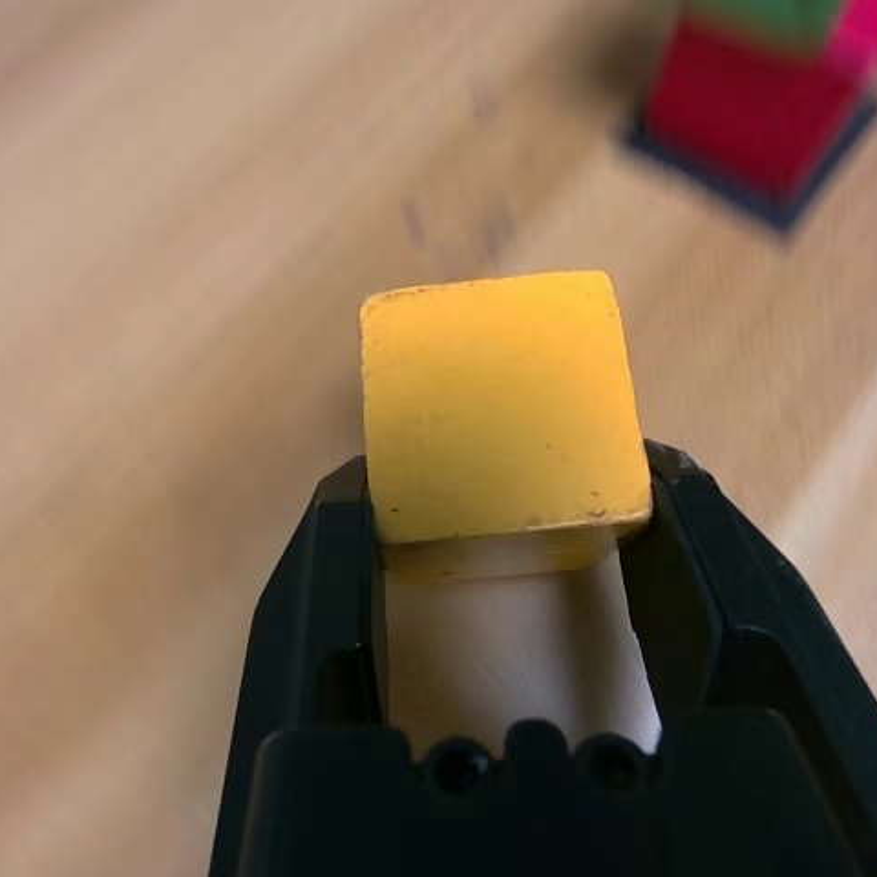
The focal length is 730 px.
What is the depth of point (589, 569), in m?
0.142
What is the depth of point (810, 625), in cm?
8.0
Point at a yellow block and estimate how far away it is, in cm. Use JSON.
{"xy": [507, 464], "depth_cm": 10.5}
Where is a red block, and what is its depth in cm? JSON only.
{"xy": [751, 114], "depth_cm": 16.6}
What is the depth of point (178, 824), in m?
0.130
